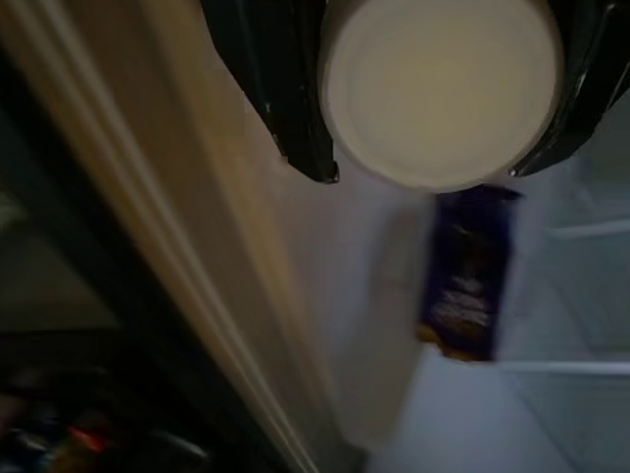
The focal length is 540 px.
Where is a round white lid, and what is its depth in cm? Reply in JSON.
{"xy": [439, 79], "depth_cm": 7.7}
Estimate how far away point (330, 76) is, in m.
0.076
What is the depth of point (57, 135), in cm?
13.7
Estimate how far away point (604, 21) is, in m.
0.070
